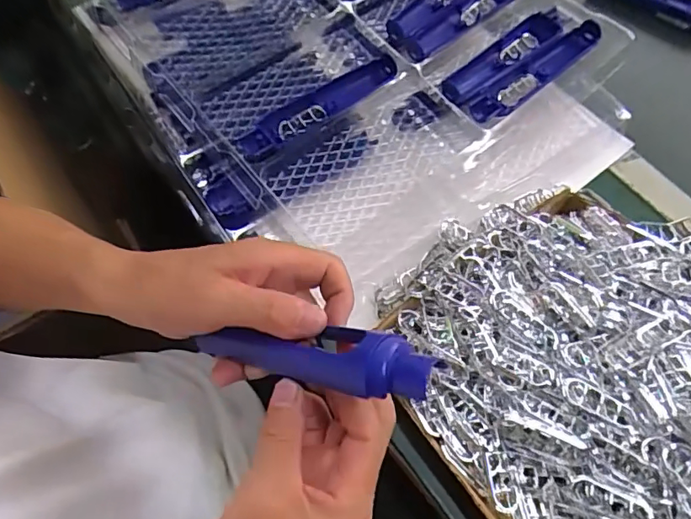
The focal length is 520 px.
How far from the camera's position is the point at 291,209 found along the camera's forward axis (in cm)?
48.0

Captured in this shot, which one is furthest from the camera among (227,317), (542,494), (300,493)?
(542,494)

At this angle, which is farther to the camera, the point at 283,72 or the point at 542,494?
the point at 283,72

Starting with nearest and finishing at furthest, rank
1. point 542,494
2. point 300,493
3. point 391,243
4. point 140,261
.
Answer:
point 300,493 → point 140,261 → point 542,494 → point 391,243

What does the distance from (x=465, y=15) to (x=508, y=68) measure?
85 millimetres

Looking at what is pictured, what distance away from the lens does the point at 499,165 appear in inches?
20.30

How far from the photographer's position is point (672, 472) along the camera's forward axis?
1.141 feet

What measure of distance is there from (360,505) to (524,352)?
0.190 metres

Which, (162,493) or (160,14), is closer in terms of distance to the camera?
(162,493)

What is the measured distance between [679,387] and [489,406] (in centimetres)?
13.6

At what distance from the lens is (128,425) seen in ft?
1.362

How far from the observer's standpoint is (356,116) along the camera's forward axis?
0.523 m

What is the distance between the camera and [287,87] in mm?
530

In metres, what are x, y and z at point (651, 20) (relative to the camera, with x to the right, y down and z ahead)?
(0.384, -0.298, 0.639)

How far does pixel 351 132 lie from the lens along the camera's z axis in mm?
519

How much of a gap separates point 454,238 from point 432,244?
0.82 inches

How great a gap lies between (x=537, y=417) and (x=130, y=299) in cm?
28.9

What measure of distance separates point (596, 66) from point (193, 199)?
0.425 m

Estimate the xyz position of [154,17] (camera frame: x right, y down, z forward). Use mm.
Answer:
(-194, -247, 547)

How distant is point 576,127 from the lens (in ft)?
1.734

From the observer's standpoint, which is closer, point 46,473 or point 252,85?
point 46,473

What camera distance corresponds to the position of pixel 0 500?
0.299m

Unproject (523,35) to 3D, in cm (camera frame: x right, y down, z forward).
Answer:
(18.8, -23.6, 54.7)
